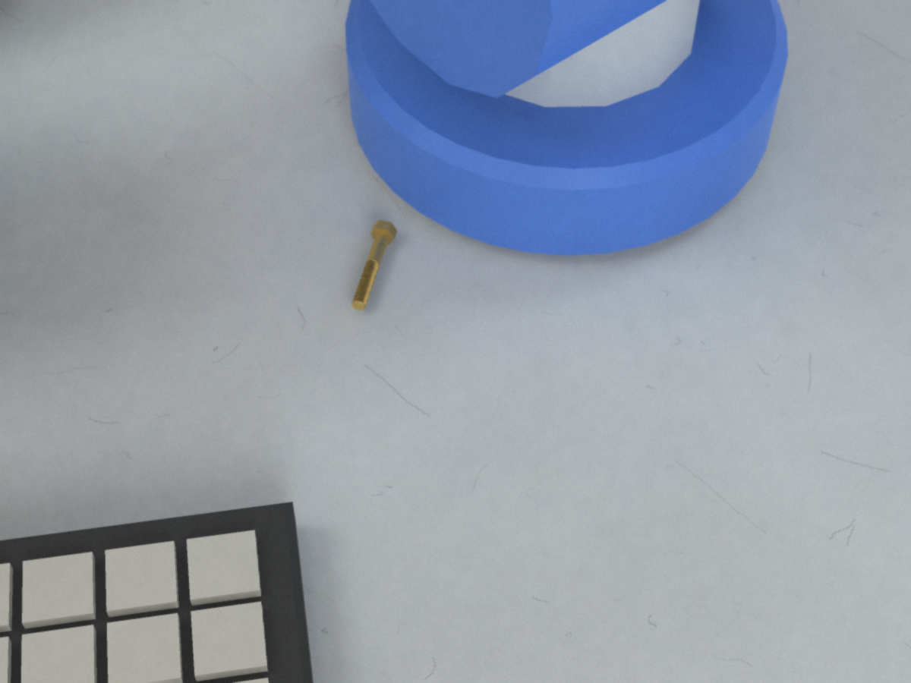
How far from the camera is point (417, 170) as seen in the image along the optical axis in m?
0.427

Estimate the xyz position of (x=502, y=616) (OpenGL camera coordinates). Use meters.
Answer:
(0.011, -0.066, -0.368)

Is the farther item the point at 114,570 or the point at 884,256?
the point at 884,256

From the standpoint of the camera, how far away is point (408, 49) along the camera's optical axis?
0.436m

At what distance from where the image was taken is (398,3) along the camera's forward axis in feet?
1.338

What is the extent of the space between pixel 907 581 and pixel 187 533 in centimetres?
17.5

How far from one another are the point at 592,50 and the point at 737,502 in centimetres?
12.4

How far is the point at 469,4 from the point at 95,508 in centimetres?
15.7

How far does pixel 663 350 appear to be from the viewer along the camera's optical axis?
416 millimetres

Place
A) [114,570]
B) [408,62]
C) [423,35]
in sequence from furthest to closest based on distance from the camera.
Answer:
[408,62] → [423,35] → [114,570]

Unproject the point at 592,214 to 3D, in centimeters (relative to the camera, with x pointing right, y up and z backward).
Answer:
(3.7, 3.5, -41.8)

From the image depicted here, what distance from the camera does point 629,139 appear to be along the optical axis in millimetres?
415

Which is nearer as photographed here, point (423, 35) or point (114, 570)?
point (114, 570)

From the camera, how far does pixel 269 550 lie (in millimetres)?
363

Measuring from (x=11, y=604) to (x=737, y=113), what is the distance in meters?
0.229

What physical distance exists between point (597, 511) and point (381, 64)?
0.142 meters

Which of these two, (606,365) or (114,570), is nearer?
(114,570)

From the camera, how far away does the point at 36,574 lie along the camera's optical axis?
0.355 metres

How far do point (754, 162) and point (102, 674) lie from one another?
9.13 inches

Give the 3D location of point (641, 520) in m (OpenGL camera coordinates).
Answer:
(0.046, -0.045, -0.384)

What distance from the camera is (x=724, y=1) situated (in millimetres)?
449

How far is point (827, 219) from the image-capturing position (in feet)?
1.459

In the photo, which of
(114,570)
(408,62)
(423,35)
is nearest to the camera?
(114,570)
